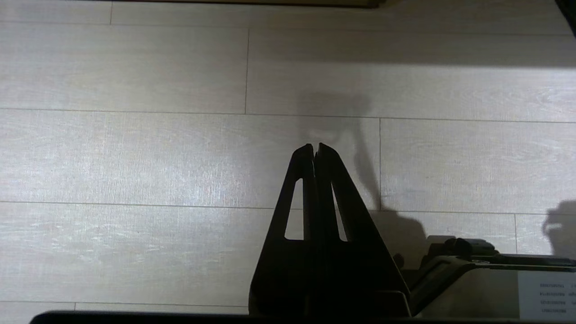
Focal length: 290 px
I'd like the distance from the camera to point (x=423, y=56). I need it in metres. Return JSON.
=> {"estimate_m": 0.63}
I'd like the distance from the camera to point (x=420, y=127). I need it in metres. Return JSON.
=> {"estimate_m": 0.62}
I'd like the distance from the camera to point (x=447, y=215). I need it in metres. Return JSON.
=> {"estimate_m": 0.60}
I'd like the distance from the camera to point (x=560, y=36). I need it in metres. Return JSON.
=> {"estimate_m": 0.64}
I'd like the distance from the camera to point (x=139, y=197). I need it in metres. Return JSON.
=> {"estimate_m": 0.61}
